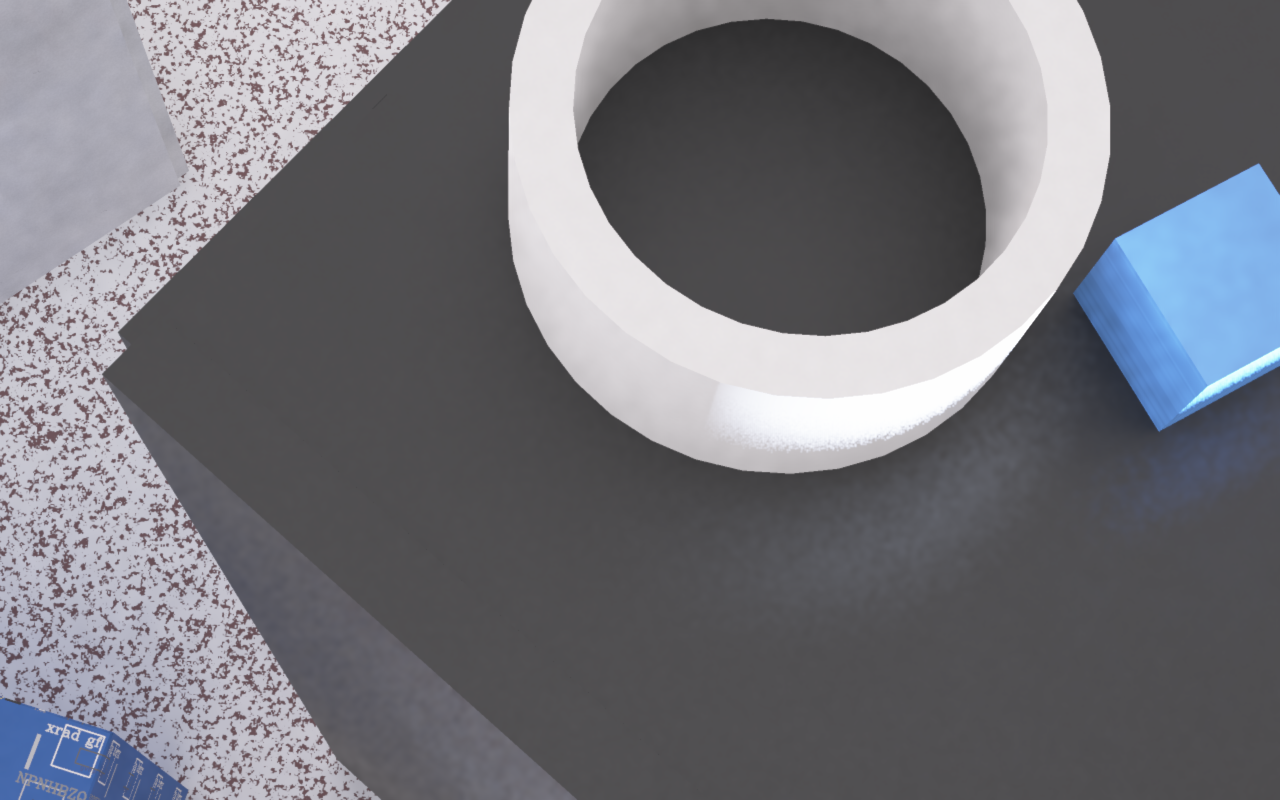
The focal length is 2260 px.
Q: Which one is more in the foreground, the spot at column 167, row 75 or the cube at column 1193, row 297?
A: the cube at column 1193, row 297
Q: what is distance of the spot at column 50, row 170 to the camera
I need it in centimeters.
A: 91.0 cm
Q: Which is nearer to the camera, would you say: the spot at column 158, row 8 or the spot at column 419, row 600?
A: the spot at column 419, row 600
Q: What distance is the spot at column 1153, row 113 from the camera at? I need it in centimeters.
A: 41.5 cm
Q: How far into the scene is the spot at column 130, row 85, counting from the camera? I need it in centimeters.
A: 89.4 cm
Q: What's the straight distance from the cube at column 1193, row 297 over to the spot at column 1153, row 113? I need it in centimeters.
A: 5.4 cm
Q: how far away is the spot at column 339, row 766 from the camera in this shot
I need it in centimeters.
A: 94.2 cm
